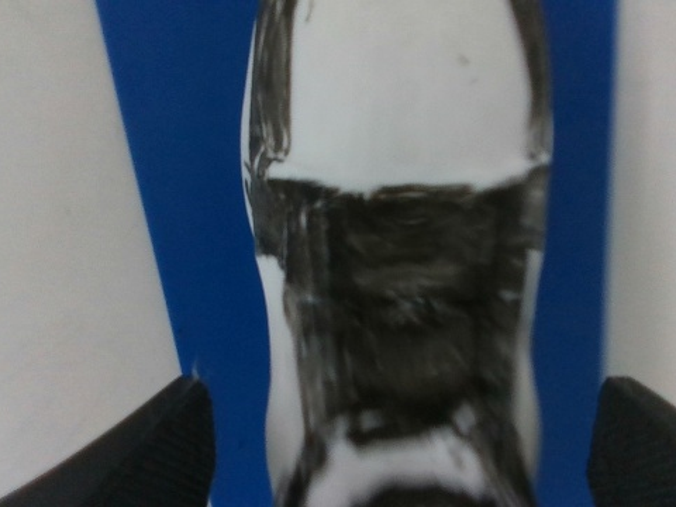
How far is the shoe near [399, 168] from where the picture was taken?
9.8 centimetres
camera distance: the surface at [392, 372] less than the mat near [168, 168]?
yes
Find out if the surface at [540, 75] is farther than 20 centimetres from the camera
no
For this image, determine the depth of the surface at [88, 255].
16.3 centimetres
